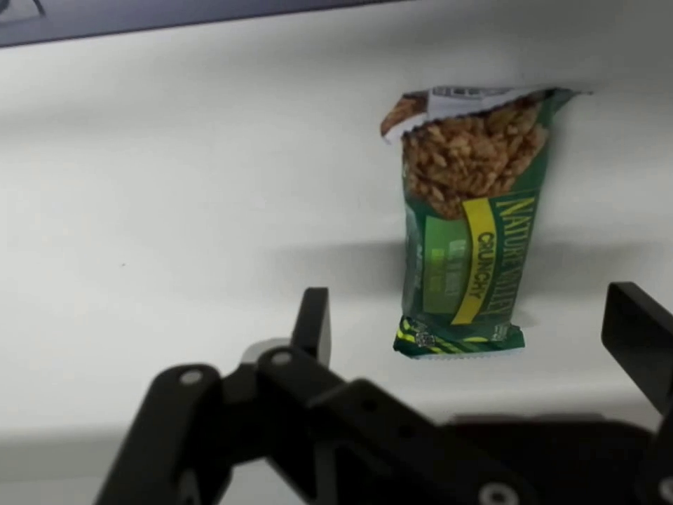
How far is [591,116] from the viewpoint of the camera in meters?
0.151

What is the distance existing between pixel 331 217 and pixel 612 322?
9.9 cm

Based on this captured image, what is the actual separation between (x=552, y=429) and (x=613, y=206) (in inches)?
4.64

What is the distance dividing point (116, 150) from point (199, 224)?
0.126 ft

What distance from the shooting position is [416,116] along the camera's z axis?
0.139 metres

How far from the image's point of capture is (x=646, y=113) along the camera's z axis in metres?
0.150

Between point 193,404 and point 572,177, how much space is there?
139 millimetres

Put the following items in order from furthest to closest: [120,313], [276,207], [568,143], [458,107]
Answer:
[120,313] → [276,207] → [568,143] → [458,107]

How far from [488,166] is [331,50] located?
55 mm

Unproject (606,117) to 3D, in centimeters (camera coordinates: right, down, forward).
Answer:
(8.3, -4.1, 15.2)

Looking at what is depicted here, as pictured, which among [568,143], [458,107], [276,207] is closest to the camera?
[458,107]

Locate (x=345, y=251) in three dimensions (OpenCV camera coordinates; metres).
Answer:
(0.004, 0.000, 0.200)

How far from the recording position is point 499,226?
163 millimetres

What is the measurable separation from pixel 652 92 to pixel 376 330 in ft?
0.484

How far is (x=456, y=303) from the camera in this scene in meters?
0.195

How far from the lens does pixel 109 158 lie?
0.558ft

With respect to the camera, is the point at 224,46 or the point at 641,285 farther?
the point at 641,285

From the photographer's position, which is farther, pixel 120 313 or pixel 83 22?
pixel 120 313

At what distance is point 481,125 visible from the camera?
0.136m

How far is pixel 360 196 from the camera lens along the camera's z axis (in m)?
0.179

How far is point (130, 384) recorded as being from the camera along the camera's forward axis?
28.2 centimetres

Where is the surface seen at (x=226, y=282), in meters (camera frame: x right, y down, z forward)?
(-0.045, 0.012, 0.216)

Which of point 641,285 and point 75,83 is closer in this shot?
point 75,83
